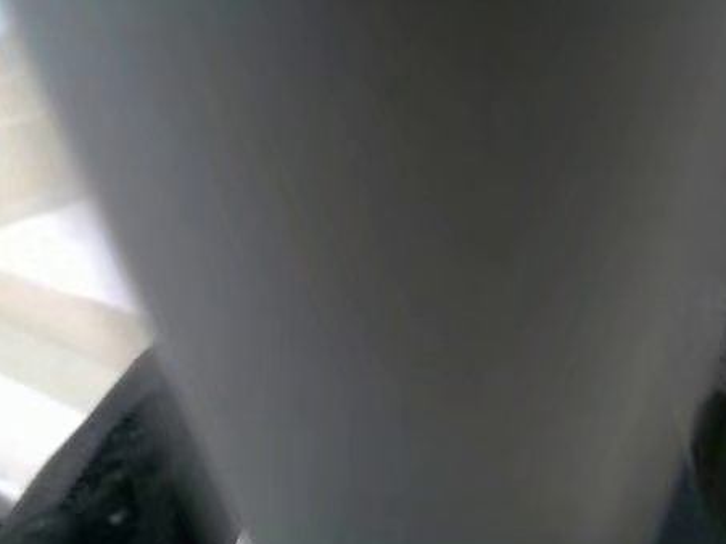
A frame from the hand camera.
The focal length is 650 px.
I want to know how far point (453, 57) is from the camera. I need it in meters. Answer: 0.057 m
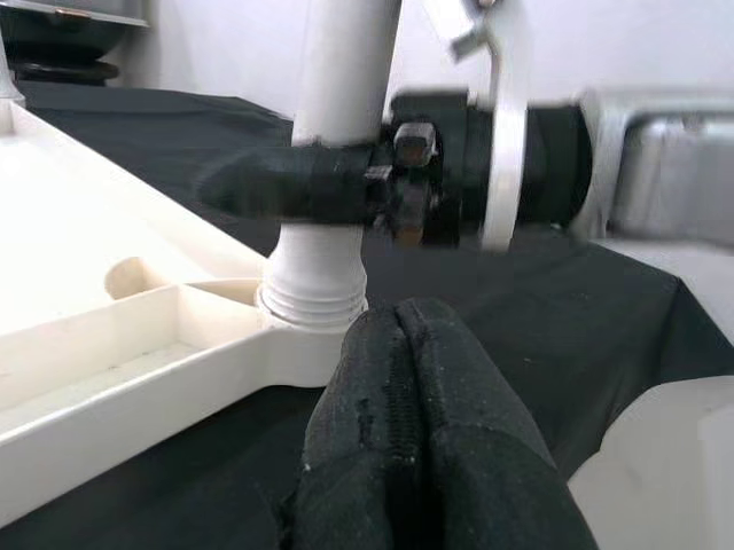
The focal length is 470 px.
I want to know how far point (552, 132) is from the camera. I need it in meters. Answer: 0.157 m
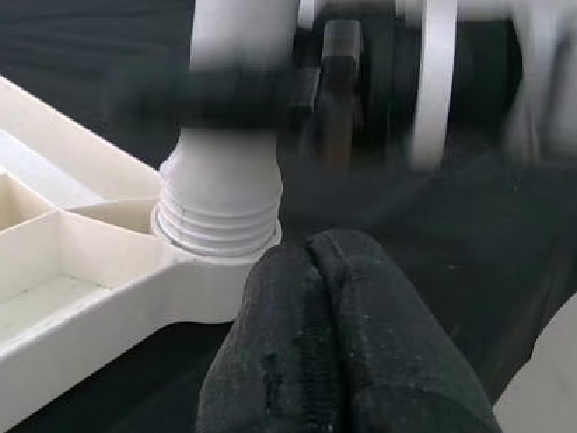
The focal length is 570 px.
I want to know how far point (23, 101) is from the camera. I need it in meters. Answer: 0.304 m
